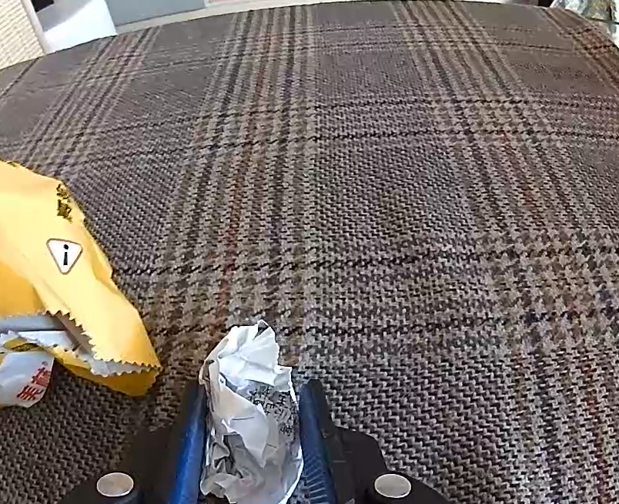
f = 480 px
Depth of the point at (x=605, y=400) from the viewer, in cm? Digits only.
12.2
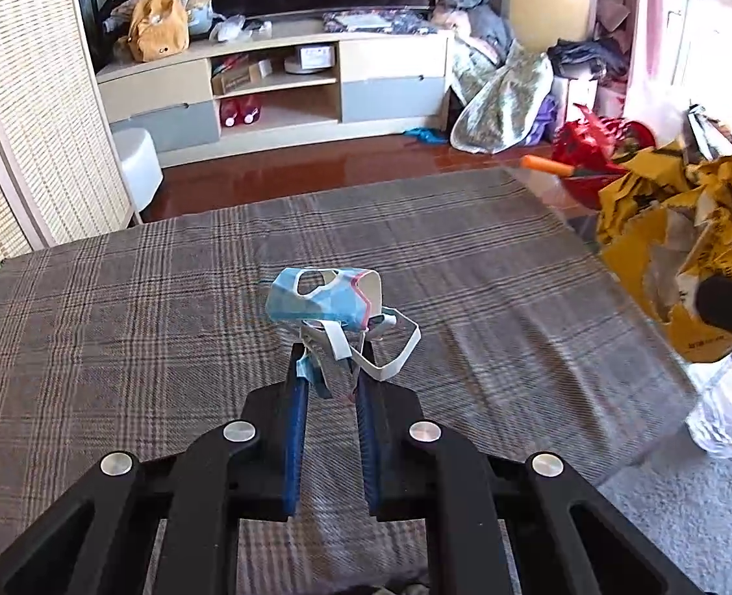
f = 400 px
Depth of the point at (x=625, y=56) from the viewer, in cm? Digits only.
132.8
